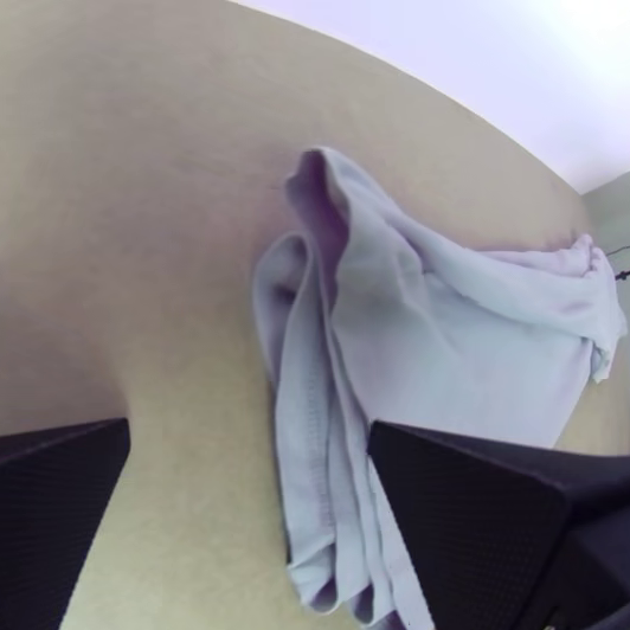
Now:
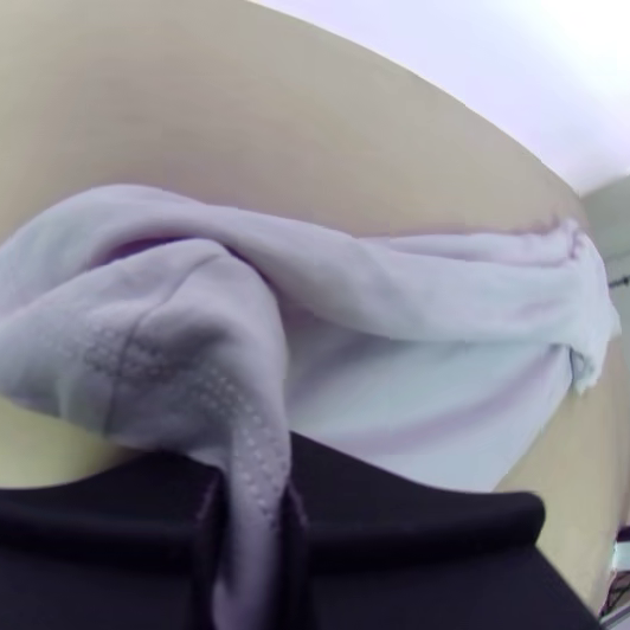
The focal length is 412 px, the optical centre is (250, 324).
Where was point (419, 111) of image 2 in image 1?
[445, 132]
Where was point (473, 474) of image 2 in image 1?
hidden
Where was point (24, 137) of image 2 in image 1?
[71, 192]
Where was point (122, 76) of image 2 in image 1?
[169, 113]
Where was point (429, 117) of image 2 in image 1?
[454, 138]
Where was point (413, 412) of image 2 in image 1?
hidden
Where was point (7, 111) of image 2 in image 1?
[47, 159]
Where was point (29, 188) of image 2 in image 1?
[85, 256]
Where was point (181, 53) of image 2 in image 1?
[226, 83]
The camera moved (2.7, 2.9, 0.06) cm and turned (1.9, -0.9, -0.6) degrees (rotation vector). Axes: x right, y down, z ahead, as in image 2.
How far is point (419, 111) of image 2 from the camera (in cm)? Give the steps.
In image 1: (445, 132)
Lens distortion: too large to triangulate
Estimated depth ≈ 28.2 cm
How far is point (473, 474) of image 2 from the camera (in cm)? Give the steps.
In image 1: hidden, so can't triangulate
Estimated depth ≈ 19.8 cm
